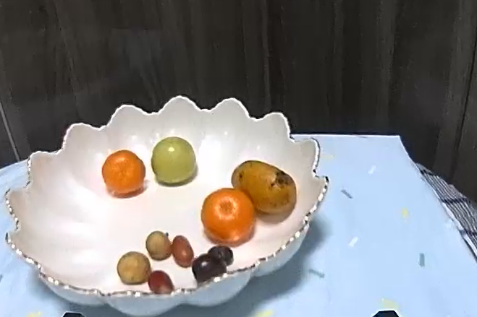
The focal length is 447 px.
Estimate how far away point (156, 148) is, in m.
0.45
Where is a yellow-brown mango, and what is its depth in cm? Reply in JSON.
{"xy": [264, 188], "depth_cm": 37.1}
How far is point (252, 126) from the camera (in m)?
0.46
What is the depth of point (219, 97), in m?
0.73
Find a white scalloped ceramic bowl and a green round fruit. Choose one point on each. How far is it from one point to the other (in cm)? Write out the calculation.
White scalloped ceramic bowl: pixel (71, 221), depth ≈ 41.6 cm
Green round fruit: pixel (174, 159), depth ≈ 44.6 cm
Offset across the image ≈ 11.6 cm
Depth offset = 44.6 − 41.6 = 3.0 cm
Straight-line distance = √(offset across the image² + depth offset²) = √(11.6² + 3.0²) = 12.0 cm
